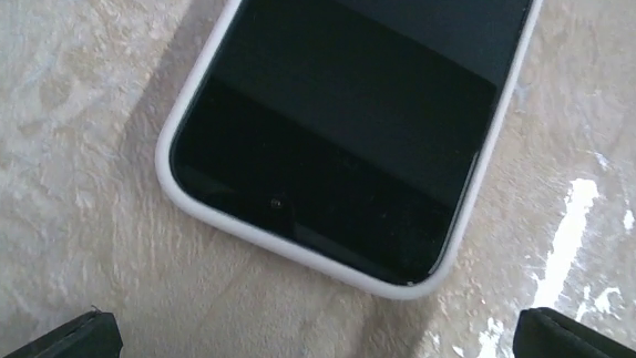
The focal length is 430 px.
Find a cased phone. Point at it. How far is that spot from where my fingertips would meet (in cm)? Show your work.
Where the fingertips would meet: pixel (316, 335), depth ≈ 9.5 cm
Cased phone: pixel (365, 103), depth ≈ 10.7 cm
Forward = object depth - fingertip depth = 10.7 - 9.5 = 1.2 cm
Right of the fingertips ≈ 1.2 cm
Down from the fingertips ≈ -5.3 cm
Distance = √(forward² + right² + down²) = √(1.2² + 1.2² + (-5.3)²) = 5.6 cm
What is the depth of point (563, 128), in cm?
12.9
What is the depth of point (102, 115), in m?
0.106
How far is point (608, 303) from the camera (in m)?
0.124
